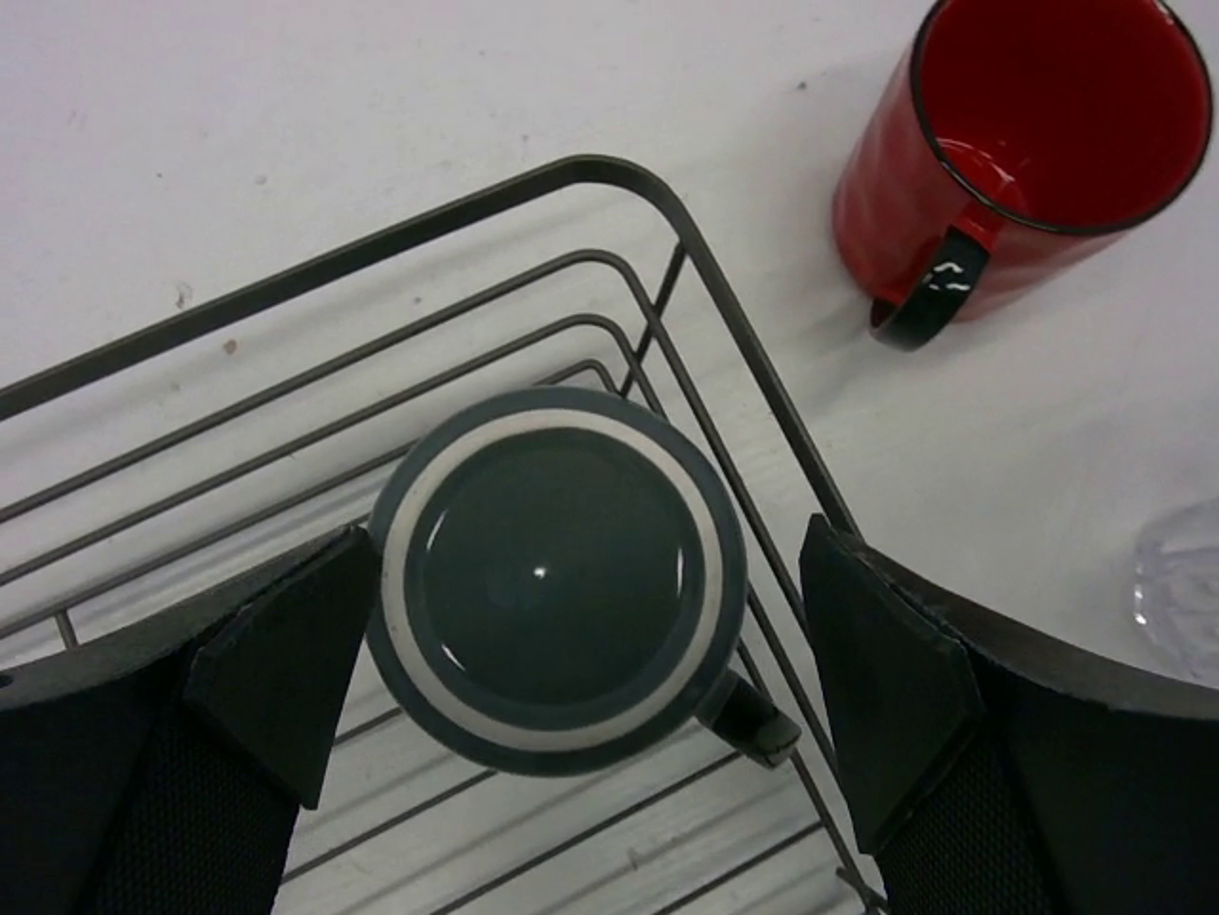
> How wide is the dark grey-green mug located at [553, 582] where the fingers would close on it? [inches] Just the number.
3.0
> The red mug located at [1039, 143] and the dark grey-green mug located at [553, 582]: which is further from the camera?
red mug
